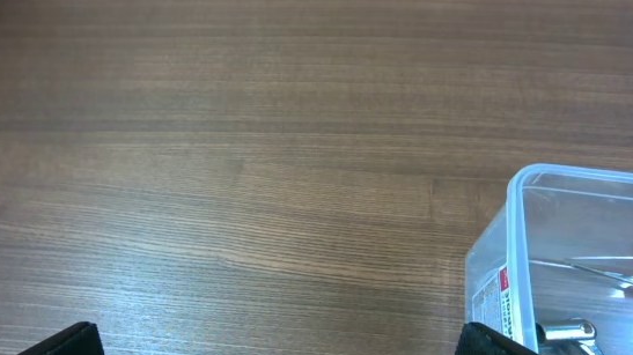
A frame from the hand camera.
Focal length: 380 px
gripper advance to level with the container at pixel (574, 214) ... 5.0 inches
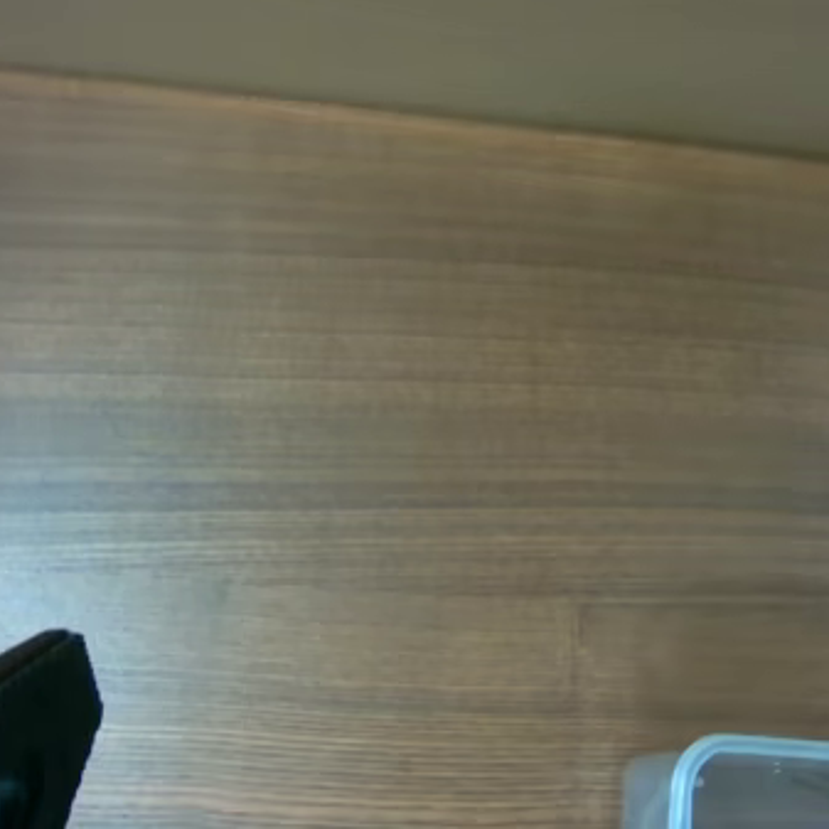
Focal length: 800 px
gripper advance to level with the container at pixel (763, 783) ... 6.8 inches
